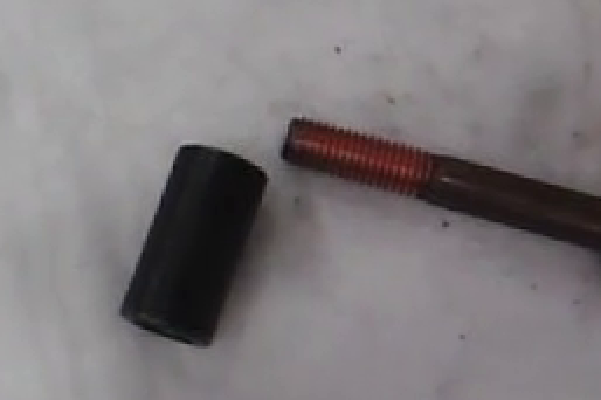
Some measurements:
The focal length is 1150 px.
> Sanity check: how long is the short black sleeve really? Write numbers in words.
Three centimetres.
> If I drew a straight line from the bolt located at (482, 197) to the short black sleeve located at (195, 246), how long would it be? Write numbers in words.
Five centimetres.
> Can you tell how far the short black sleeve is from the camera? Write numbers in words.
Twenty centimetres.
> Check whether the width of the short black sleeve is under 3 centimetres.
Yes.
